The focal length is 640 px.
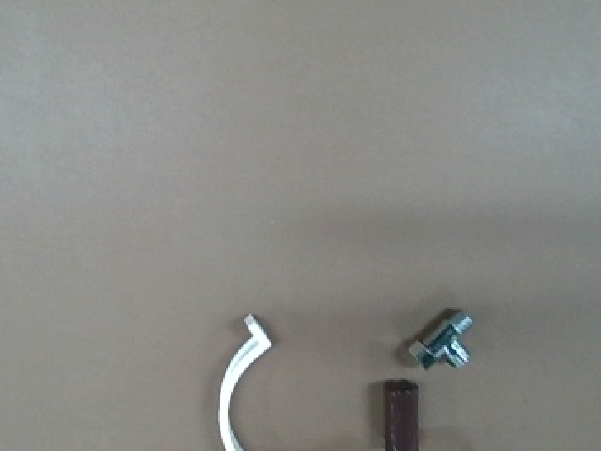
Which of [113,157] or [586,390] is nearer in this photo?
[113,157]

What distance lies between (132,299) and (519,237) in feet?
1.114

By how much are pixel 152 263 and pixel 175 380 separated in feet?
0.348

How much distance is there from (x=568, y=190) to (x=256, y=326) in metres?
0.294

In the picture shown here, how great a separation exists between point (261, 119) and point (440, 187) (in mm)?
163

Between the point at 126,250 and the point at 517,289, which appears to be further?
the point at 517,289

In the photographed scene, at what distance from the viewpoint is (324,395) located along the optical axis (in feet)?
1.863

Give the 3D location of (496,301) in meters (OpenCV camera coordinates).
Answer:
(0.172, 0.067, 0.576)

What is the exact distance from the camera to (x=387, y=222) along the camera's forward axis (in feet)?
1.829

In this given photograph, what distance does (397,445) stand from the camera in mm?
557

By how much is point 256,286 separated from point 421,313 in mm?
147

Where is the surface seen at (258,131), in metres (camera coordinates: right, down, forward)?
(-0.036, -0.078, 0.537)

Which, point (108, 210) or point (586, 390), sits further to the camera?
point (586, 390)

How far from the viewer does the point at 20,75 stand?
0.509 m

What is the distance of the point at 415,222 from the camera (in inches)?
22.06

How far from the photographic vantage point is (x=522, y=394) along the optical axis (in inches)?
23.18

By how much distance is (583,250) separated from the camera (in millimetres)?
581

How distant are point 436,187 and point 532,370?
0.190 m

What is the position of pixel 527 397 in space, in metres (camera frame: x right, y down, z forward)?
(0.205, 0.156, 0.590)

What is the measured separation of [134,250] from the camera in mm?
535

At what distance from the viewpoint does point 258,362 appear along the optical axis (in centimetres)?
55.8
